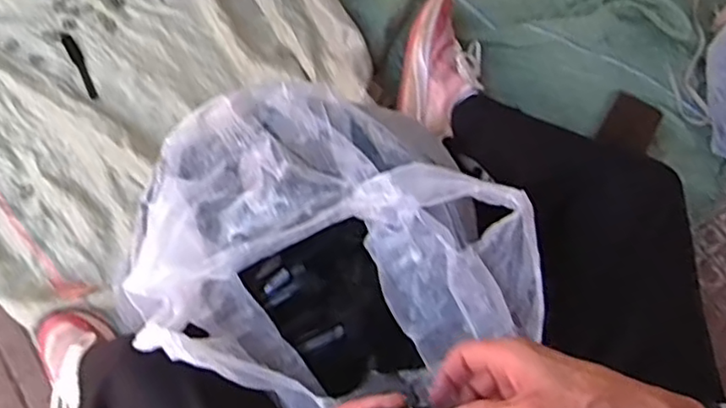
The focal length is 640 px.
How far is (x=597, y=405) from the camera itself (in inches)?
14.51

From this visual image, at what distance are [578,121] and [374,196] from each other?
57.6 centimetres

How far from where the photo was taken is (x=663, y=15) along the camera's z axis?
100.8 cm

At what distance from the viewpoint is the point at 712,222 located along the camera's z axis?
0.962 m

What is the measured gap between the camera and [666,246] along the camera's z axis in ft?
2.137

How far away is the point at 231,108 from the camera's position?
1.904ft

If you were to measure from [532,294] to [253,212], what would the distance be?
0.261 m

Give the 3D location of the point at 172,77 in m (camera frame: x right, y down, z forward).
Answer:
(-0.307, -0.206, 1.035)

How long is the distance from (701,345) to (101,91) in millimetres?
912

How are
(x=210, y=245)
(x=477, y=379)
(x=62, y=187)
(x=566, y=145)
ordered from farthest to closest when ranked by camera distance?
(x=62, y=187)
(x=566, y=145)
(x=210, y=245)
(x=477, y=379)

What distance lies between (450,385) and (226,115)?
0.313 m

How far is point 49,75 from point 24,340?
1.352 ft

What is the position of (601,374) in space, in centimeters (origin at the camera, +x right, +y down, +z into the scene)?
(14.4, 10.3, 38.3)

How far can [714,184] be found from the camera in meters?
0.972

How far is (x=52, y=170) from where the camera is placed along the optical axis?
1.001 meters

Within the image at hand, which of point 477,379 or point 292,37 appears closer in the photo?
point 477,379

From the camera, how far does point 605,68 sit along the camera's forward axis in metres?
1.005

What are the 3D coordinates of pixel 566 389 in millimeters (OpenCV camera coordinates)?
(121, 110, 377)

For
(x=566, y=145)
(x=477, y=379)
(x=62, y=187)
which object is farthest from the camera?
(x=62, y=187)

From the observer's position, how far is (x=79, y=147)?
1.001m

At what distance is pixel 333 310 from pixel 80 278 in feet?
1.677

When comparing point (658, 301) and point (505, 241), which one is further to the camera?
point (658, 301)

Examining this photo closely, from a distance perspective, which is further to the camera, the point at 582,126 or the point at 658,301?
the point at 582,126
